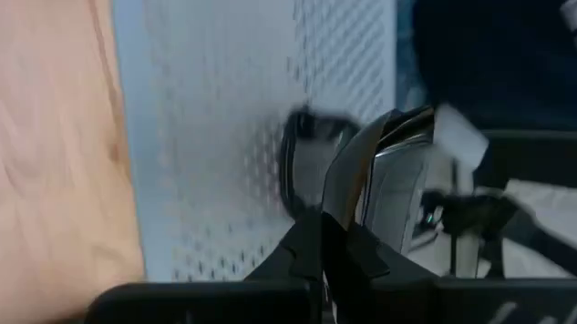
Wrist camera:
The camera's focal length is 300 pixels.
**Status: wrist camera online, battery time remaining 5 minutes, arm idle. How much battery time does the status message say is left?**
The status message says 5 minutes of battery time are left.

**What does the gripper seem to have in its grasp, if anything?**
It's too blurry to be sure, but a shiny, silvery-grey object with a curved shape appears to be at the gripper's fingers.

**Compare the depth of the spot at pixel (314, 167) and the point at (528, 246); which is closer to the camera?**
the spot at pixel (314, 167)

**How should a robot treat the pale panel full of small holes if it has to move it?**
Grip it by an edge and lift it slowly, keeping it level in case anything is resting on it.

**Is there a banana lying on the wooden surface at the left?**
No, there is no banana on the wooden surface.

